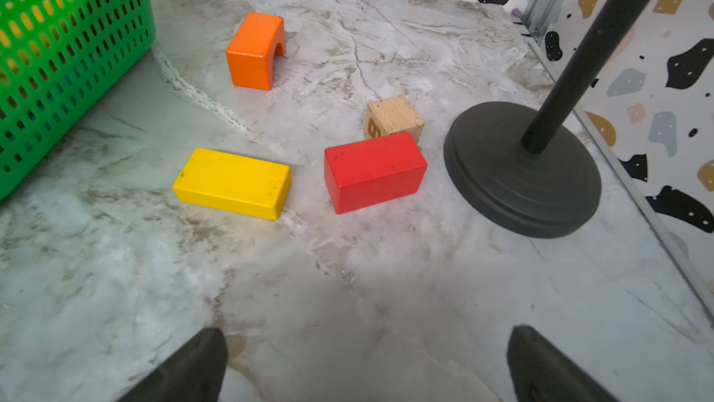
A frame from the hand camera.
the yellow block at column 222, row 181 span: 6.2 centimeters
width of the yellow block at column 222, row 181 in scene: 3.2 centimeters
